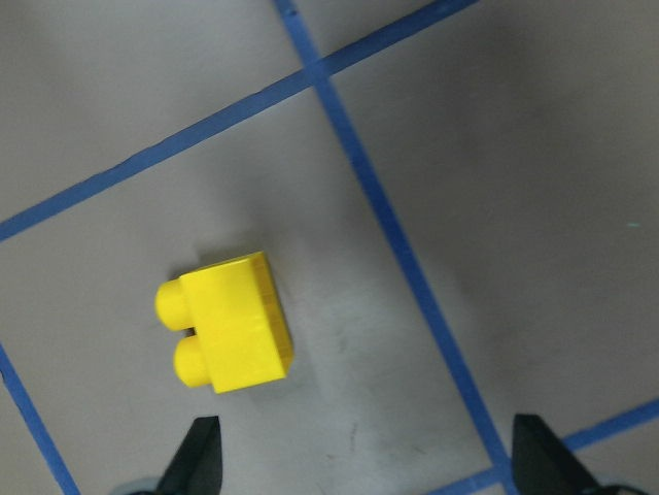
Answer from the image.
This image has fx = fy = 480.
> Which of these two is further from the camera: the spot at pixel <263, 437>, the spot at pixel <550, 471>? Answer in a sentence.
My answer is the spot at pixel <263, 437>.
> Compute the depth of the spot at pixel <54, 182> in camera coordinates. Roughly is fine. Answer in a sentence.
That's 266 mm.
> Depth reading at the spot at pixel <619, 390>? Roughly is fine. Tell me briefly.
Estimated at 261 mm.
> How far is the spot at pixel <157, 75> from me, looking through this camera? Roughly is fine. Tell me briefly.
256 mm.
